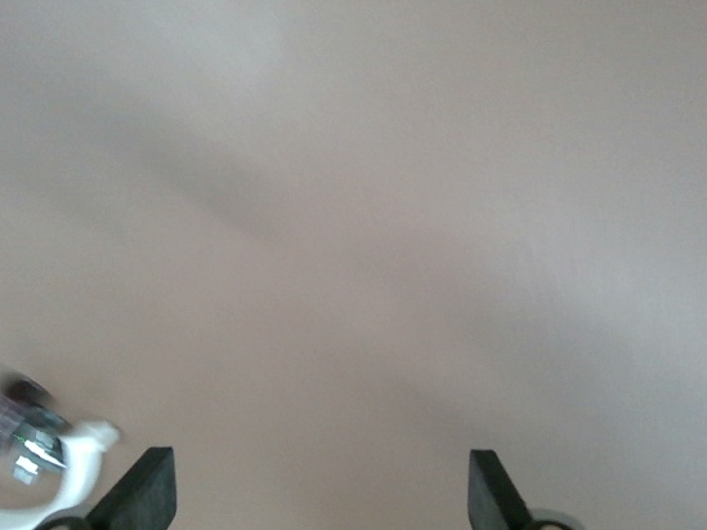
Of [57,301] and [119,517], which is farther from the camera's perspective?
[57,301]

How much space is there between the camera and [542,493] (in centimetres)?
39.7

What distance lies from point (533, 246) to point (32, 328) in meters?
0.381

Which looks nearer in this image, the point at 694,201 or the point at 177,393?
the point at 694,201

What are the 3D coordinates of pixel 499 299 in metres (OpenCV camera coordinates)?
(0.106, 0.026, 0.364)

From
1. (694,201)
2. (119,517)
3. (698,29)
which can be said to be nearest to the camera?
(119,517)

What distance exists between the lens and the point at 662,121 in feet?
1.097

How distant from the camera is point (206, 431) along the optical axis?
15.49 inches

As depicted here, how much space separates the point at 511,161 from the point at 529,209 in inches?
1.40

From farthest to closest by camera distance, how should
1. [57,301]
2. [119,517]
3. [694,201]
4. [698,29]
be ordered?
[57,301]
[694,201]
[698,29]
[119,517]

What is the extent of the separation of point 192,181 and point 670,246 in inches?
13.40

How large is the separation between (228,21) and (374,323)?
0.744ft

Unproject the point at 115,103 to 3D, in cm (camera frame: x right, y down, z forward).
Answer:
(-16.2, -10.9, 34.2)

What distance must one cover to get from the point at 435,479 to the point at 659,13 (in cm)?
36.4

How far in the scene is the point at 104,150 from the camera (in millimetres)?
349

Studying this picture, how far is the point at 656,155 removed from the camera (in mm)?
339

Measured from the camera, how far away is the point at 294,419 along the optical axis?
389mm

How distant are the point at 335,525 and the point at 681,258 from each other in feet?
1.114

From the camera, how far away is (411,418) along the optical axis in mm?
386

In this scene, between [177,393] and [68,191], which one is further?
[177,393]

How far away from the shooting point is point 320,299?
36.8cm

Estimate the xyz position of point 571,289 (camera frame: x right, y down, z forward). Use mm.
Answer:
(158, 18, 361)

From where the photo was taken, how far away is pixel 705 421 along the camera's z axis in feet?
1.245
